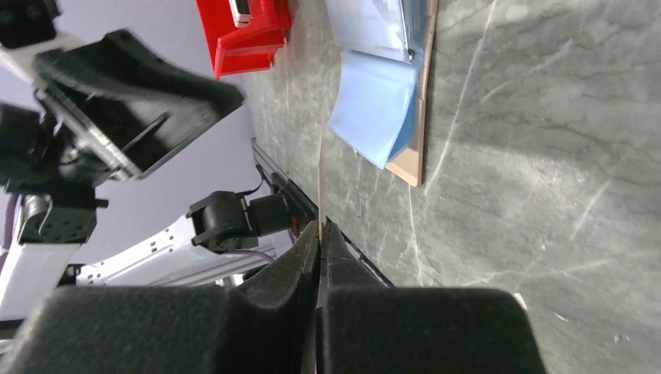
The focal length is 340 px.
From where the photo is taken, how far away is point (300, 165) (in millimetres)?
476

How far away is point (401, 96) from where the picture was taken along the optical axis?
0.200 meters

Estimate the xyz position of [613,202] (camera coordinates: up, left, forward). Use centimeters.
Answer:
(-0.6, -9.8, 11.8)

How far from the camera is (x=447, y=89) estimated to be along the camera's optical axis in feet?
0.587

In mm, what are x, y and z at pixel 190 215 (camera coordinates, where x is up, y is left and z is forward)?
(-45, 217, 502)

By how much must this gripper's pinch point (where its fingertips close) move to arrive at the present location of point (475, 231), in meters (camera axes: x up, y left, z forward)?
(-0.006, -0.082, 0.036)

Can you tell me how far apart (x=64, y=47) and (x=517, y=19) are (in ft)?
0.918

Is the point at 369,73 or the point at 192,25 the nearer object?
the point at 369,73

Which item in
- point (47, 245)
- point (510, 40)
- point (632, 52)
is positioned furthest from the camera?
point (47, 245)

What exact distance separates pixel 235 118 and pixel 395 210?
59.7cm

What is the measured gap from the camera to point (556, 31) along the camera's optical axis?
12.1cm

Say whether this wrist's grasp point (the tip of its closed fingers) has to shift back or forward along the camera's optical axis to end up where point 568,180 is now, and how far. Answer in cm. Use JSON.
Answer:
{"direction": "back", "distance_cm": 1.8}

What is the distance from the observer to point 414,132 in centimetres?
20.3

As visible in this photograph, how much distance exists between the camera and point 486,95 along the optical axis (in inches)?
6.15

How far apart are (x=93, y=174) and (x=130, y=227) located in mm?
496

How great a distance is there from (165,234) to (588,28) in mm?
526

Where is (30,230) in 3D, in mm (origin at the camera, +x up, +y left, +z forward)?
(-44, 298, 326)

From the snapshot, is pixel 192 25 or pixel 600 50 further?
pixel 192 25

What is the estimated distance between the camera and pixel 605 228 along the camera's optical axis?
12.3 cm

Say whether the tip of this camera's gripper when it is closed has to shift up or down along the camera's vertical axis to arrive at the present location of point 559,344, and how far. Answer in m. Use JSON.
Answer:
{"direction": "down", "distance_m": 0.054}

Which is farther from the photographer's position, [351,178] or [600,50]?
[351,178]

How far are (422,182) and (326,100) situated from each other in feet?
0.509

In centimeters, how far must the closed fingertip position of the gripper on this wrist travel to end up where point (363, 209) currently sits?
17.0

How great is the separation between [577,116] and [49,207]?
1.324 feet

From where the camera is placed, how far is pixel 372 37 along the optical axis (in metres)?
0.201

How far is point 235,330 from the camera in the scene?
3.5cm

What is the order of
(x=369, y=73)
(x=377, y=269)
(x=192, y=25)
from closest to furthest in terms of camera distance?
(x=369, y=73)
(x=377, y=269)
(x=192, y=25)
